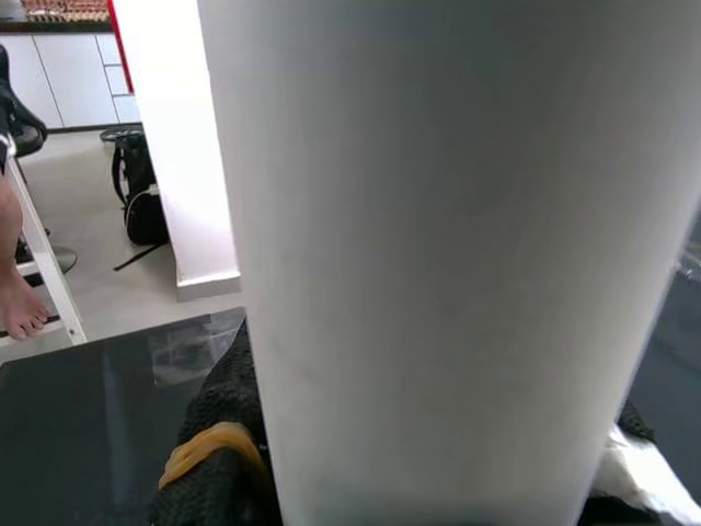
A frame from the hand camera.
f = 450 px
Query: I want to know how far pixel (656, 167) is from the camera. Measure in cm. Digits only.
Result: 4.7
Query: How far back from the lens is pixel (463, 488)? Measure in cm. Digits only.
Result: 6.1
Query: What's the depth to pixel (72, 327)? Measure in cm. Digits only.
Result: 107.0
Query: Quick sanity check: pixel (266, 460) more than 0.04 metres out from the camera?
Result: Yes
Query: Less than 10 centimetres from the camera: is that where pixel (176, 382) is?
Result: No
